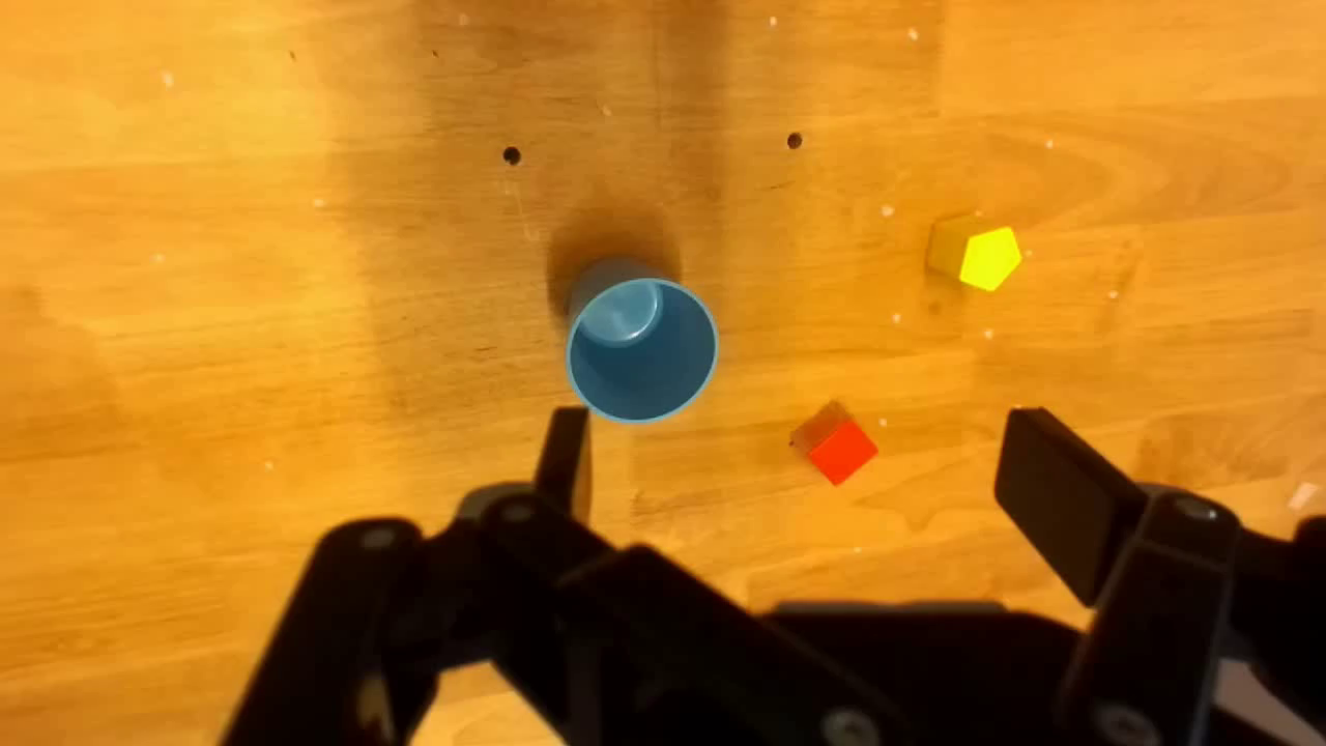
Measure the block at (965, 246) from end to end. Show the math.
Actual span ≈ 5.6 cm
Endpoints: (931, 233), (1016, 266)
Span in the image = √((1016 - 931)² + (266 - 233)²) = 91 px
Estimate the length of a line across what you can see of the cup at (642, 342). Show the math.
Actual span ≈ 8.7 cm
Endpoints: (637, 421), (647, 265)
Span in the image = √((647 - 637)² + (421 - 265)²) = 156 px
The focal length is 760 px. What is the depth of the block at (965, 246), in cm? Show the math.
Depth = focal length · actual span / span in the image = 760 · 5.6 / 91 = 46.8 cm
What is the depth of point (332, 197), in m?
0.41
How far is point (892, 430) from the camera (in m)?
0.55
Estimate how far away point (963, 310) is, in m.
0.52
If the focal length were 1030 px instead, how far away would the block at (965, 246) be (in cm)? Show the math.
Depth = focal length · actual span / span in the image = 1030 · 5.6 / 91 = 63.4 cm
